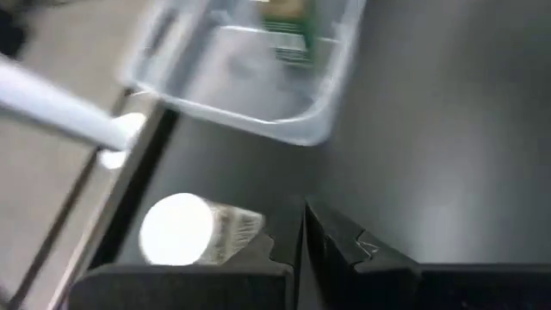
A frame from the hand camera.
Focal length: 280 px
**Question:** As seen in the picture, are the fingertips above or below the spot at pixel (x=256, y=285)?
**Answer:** above

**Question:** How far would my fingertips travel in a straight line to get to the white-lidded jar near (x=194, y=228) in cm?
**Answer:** about 8.5 cm

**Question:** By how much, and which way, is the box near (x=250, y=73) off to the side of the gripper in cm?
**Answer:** left by 4.2 cm

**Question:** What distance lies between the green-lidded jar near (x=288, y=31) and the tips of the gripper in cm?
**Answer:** about 18.4 cm

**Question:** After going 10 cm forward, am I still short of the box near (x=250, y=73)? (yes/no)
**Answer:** yes

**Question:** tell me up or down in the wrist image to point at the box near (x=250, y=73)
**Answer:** up

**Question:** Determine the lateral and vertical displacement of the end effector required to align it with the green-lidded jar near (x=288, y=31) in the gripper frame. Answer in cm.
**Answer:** left by 0.1 cm, then up by 7.6 cm

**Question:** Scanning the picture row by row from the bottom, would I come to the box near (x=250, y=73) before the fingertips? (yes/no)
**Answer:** no

